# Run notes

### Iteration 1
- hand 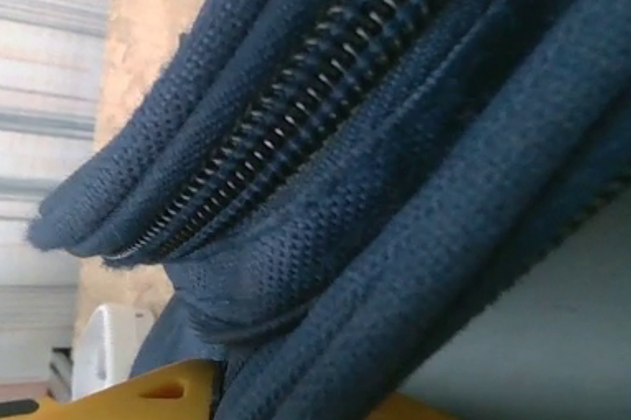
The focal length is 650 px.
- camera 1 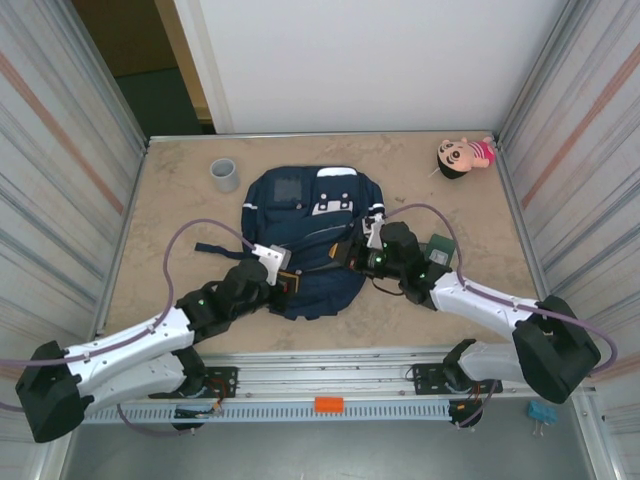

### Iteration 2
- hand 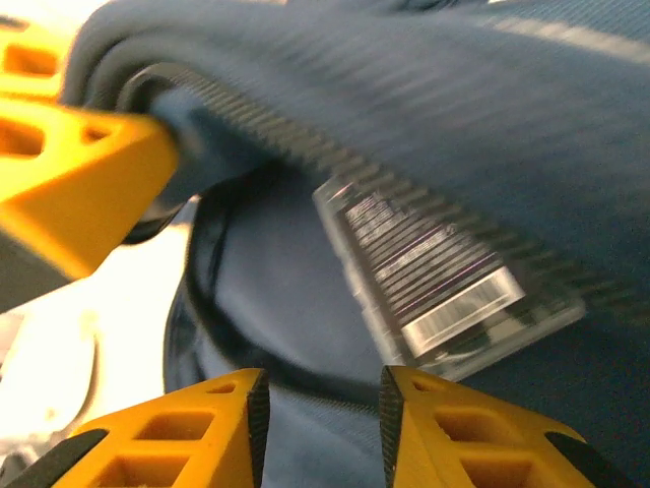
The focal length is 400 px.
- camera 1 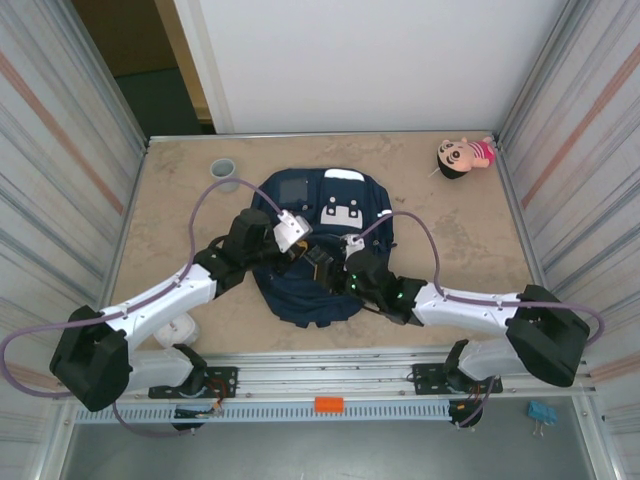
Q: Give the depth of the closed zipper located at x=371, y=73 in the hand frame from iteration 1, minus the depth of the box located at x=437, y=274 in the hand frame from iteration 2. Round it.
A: -2 inches
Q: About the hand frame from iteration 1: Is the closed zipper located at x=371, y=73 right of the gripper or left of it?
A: right
